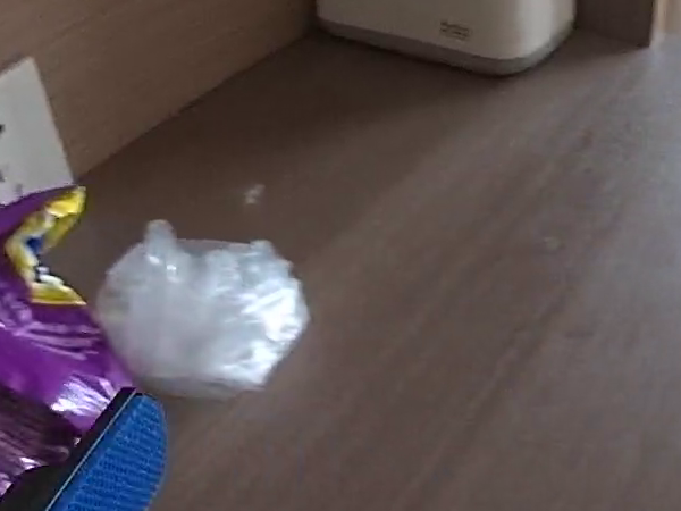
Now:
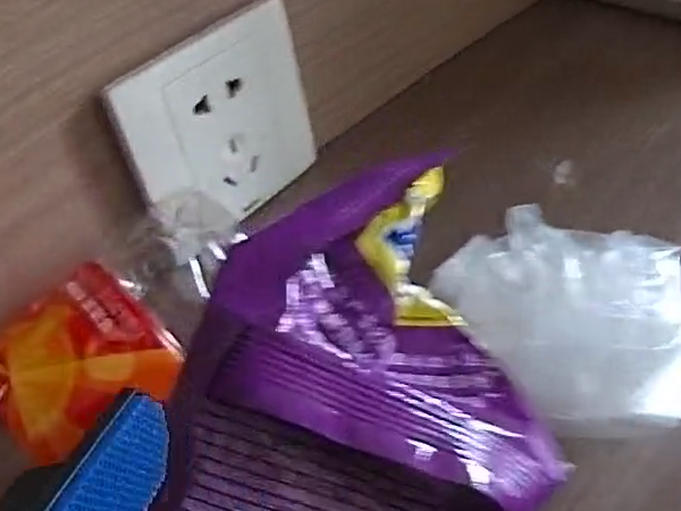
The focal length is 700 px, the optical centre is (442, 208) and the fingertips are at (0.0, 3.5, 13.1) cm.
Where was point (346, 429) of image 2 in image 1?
out of view
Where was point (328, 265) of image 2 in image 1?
out of view
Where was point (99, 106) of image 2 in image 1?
out of view
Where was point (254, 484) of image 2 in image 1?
out of view
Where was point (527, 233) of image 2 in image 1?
[153, 241]
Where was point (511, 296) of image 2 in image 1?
[128, 287]
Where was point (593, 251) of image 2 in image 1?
[195, 255]
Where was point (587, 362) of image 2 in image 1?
[172, 335]
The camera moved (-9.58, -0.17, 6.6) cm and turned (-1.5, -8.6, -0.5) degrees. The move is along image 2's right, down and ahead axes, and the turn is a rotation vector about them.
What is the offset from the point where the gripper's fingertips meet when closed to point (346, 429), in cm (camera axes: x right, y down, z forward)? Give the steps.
In image 1: out of view, so can't triangulate
Depth ≈ 12.7 cm
Right of the camera ≈ -1.8 cm
Down from the camera ≈ 4.2 cm
Offset = (right, down, depth) − fingertips = (-1.8, 4.2, 12.7) − (0.0, 3.5, 13.1) = (-1.8, 0.7, -0.4) cm
Between the fingers? yes
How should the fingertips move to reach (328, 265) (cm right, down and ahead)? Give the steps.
In image 1: out of view, so can't triangulate
Depth ≈ 15.2 cm
Right of the camera = (x − centre x) × depth / focal length = (328 − 442) × 15.2 / 700 = -2.5 cm
Down from the camera = (y − centre y) × depth / focal length = (265 − 208) × 15.2 / 700 = 1.2 cm
Offset = (right, down, depth) − fingertips = (-2.5, 1.2, 15.2) − (0.0, 3.5, 13.1) = (-2.5, -2.3, 2.1) cm
Between the fingers? no
